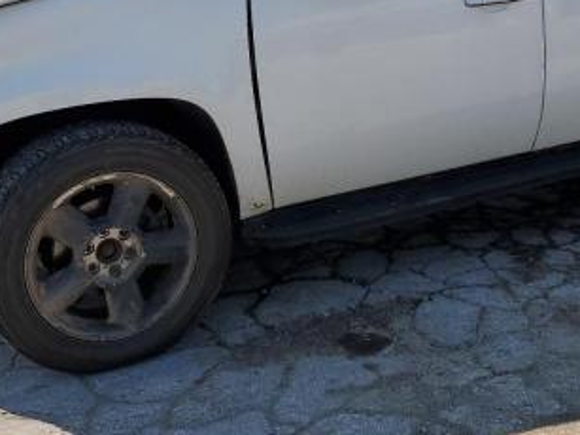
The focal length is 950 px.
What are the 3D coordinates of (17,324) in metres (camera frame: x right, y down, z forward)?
(-0.87, 0.34, 3.11)

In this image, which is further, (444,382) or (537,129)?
(537,129)

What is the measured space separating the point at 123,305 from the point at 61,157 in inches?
23.0

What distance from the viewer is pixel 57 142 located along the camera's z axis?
3.02 meters

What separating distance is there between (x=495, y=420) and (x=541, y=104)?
1411 mm

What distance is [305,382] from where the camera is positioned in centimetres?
317

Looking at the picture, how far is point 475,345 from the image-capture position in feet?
11.0

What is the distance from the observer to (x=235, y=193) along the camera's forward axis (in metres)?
3.37

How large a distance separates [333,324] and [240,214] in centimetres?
55

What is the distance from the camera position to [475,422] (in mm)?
2890

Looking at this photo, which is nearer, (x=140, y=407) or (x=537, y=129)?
(x=140, y=407)

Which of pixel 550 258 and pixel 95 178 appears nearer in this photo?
pixel 95 178

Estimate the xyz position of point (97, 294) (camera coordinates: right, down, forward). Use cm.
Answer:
(-67, 26, 335)

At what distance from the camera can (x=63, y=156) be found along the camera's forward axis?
2.99 m

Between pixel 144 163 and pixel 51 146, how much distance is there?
294 mm

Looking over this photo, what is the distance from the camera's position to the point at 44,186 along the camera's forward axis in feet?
9.78

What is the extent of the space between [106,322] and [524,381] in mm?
1405

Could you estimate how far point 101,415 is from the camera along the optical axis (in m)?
3.06

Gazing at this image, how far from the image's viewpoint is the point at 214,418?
3.00 meters

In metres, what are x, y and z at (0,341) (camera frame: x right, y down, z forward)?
(-1.06, 0.45, 3.58)

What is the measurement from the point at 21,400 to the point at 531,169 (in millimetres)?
2129
